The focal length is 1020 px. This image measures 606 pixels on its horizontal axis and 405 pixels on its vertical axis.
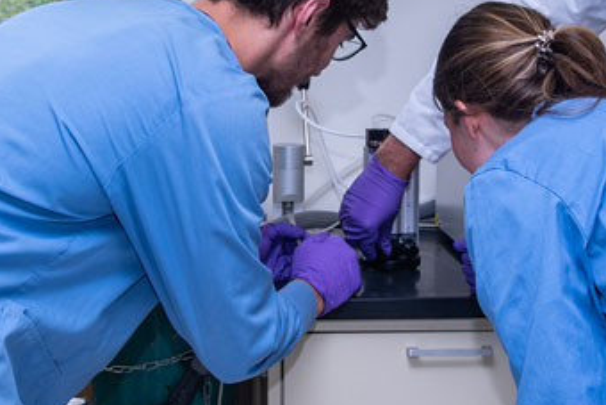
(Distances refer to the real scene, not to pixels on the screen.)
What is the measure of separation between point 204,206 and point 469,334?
23.9 inches

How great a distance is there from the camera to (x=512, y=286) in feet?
3.48

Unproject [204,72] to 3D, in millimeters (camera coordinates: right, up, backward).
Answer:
(-106, 140, -1091)

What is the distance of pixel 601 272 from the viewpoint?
3.39 ft

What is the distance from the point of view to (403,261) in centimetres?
169

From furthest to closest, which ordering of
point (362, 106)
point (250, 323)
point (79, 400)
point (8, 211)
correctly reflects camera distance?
point (362, 106) > point (79, 400) > point (250, 323) > point (8, 211)

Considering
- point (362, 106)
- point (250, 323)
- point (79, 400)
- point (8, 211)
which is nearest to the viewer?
point (8, 211)

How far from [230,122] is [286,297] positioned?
1.22ft

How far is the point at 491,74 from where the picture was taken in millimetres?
1218

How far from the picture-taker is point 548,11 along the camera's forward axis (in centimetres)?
164

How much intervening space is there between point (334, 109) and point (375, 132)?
28 cm

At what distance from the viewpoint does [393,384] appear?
1.52 m

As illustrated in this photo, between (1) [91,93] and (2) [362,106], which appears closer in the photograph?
(1) [91,93]

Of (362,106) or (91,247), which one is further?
(362,106)

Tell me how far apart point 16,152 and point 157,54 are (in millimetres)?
183

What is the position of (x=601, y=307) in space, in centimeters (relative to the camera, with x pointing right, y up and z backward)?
(31, -11, -106)

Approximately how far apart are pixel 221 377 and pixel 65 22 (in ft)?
1.55

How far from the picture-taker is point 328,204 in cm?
212

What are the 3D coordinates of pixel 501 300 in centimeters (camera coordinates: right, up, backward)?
(21, -10, -107)

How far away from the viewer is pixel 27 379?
1074mm

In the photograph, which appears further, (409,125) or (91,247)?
(409,125)

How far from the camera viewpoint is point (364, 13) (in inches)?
52.6

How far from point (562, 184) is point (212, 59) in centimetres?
40
